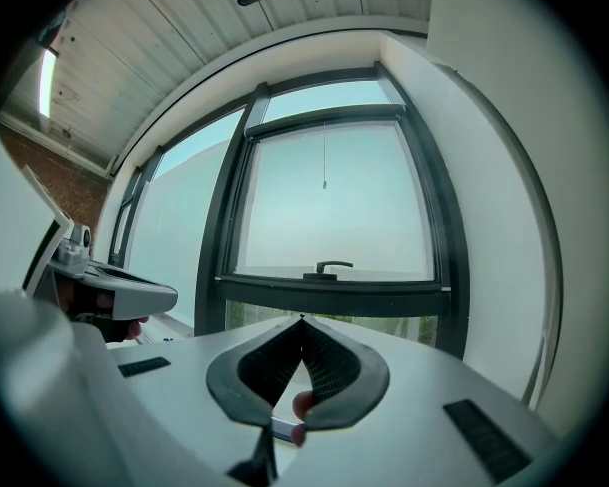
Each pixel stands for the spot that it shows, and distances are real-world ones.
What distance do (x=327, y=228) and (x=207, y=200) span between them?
2.350 ft

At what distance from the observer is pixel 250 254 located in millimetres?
635

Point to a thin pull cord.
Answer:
(325, 185)

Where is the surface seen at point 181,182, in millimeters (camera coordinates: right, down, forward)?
(-983, -488, 955)

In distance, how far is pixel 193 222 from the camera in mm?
781

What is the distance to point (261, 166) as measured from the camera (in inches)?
29.19

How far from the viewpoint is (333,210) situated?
1.899 feet

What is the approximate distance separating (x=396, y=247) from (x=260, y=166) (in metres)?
0.752

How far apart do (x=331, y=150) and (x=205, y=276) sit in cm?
79.7

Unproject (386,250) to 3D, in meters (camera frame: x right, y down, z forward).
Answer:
(0.287, 0.025, 0.494)

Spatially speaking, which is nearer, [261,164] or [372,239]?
[372,239]

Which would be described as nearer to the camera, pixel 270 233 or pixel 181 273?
pixel 270 233

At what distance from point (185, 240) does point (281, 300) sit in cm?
73.9

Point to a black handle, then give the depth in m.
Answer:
(322, 266), 0.512 m

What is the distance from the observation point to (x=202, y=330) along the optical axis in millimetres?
496

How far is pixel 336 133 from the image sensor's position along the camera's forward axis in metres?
0.669

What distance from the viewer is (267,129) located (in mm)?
669

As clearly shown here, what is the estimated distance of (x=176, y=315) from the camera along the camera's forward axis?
0.700m

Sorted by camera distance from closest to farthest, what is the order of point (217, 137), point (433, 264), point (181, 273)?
1. point (433, 264)
2. point (181, 273)
3. point (217, 137)
